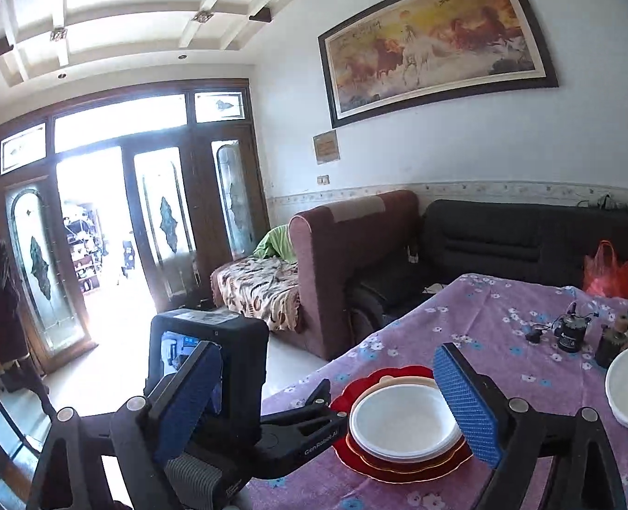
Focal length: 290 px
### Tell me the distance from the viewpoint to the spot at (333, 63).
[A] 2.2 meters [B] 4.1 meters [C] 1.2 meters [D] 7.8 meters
A

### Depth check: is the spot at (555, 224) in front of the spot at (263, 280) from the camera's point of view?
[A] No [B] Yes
B

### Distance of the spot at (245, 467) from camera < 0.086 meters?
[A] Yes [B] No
B

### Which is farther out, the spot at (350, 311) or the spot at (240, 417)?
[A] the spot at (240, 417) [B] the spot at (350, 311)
B

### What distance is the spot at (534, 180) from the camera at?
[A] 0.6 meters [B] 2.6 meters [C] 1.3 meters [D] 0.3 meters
C

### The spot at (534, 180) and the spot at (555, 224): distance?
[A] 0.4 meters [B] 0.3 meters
A

